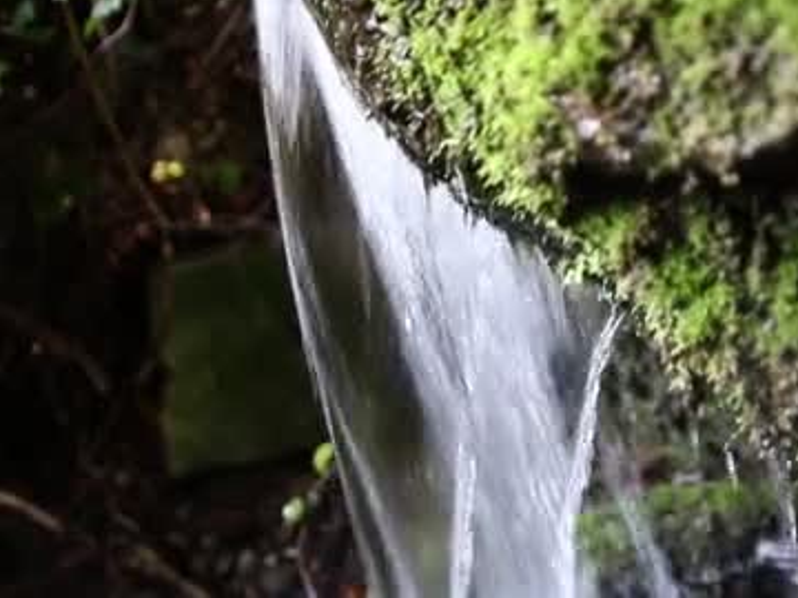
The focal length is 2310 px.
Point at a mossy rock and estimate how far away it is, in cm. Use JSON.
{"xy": [681, 528], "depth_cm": 120.9}
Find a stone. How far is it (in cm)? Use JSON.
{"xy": [231, 362], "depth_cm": 131.5}
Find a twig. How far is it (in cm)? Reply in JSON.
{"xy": [32, 333], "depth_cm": 133.2}
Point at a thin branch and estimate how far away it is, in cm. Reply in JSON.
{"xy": [9, 503], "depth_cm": 132.3}
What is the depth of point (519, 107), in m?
0.807
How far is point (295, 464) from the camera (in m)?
1.325
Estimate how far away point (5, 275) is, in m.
1.321
